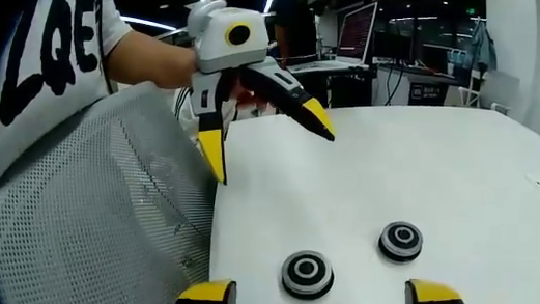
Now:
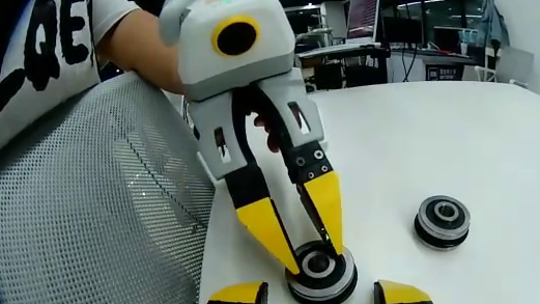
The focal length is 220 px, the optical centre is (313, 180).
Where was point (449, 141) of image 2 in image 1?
[418, 171]
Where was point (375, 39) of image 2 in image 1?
[364, 61]
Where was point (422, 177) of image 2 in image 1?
[389, 204]
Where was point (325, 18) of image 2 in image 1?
[318, 25]
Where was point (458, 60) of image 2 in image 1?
[443, 80]
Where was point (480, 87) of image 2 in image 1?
[460, 114]
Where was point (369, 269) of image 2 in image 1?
[342, 273]
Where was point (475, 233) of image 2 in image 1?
[427, 253]
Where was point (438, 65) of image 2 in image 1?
[423, 84]
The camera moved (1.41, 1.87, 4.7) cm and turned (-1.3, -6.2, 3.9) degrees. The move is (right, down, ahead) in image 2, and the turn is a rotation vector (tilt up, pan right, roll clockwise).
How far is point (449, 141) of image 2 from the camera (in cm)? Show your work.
Same point in image 1: (418, 171)
Lens distortion: too large to triangulate
Estimated depth ≈ 25.6 cm
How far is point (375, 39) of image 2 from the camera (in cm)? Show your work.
Same point in image 1: (364, 61)
Lens distortion: too large to triangulate
Estimated depth ≈ 56.0 cm
